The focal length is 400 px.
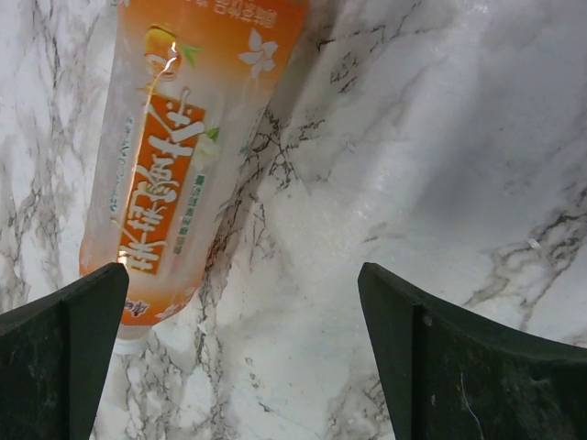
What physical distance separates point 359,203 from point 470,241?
48 mm

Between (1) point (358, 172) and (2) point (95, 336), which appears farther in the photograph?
(1) point (358, 172)

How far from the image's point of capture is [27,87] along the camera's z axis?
0.249m

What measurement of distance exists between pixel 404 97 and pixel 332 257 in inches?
3.17

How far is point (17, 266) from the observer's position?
33.5 centimetres

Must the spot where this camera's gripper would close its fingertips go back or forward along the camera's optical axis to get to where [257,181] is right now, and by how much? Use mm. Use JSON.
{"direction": "forward", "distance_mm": 54}

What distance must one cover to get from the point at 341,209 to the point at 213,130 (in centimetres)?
7.1

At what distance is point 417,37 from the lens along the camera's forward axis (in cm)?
15.2

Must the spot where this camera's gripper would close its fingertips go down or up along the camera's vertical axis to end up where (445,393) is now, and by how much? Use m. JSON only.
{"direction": "down", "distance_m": 0.018}

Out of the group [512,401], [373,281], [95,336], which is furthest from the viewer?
[373,281]

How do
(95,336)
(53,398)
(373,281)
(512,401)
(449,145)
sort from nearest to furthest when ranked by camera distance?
(512,401) → (53,398) → (95,336) → (373,281) → (449,145)

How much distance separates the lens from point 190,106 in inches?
5.65

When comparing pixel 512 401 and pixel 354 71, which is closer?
pixel 512 401

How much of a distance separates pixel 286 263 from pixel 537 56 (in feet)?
0.446

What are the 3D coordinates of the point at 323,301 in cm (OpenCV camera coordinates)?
(1.5, 4.3, 21.0)

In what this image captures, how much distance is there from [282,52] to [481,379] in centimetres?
12.4

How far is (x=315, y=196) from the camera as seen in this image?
0.628 feet

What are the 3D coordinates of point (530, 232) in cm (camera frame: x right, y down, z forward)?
(9.0, 0.5, 15.9)

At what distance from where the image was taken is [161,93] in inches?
5.47

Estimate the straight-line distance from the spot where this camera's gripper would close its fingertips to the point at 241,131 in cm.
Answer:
5.7

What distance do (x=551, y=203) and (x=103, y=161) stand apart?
0.577ft

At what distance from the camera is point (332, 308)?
209 millimetres

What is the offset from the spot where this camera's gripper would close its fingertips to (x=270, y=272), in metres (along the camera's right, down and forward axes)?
(0.007, 0.010, 0.071)

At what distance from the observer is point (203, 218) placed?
6.99 inches

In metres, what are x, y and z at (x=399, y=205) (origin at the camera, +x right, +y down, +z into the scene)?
(0.045, -0.006, 0.177)

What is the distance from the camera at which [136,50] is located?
0.135 m
